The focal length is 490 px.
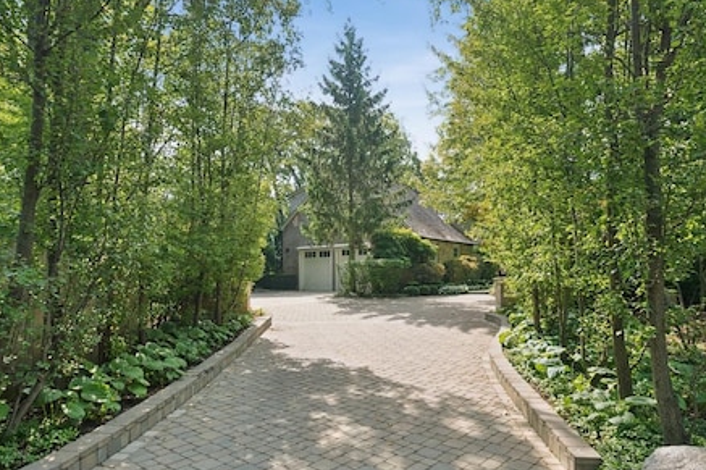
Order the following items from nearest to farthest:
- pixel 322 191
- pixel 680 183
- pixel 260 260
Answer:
pixel 680 183 → pixel 260 260 → pixel 322 191

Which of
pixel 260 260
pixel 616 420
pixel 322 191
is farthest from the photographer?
pixel 322 191

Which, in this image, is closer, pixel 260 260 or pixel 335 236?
pixel 260 260

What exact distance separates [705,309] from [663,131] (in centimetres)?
137

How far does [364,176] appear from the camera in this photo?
19994mm

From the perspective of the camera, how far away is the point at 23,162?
11.7ft

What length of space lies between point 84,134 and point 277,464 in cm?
284

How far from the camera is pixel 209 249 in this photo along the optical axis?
6967mm

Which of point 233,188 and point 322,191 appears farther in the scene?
point 322,191

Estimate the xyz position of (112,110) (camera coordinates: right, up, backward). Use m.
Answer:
(-1.88, 0.98, -3.84)

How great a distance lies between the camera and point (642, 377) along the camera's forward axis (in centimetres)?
505

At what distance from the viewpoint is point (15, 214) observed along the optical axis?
3.77 meters

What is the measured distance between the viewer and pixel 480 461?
366 cm

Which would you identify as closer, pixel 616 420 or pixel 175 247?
pixel 616 420

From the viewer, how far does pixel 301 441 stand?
13.3 ft

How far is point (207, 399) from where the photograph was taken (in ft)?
17.2

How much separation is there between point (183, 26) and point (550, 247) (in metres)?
4.65

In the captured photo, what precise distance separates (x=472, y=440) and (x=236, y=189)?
16.6 feet

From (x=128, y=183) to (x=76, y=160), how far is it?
1157 millimetres

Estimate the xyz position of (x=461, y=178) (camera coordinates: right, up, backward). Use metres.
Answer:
(2.77, 1.45, -12.48)

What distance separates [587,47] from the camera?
4.27 metres

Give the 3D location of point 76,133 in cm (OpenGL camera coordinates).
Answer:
(-203, 75, -362)

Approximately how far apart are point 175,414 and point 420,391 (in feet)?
8.52
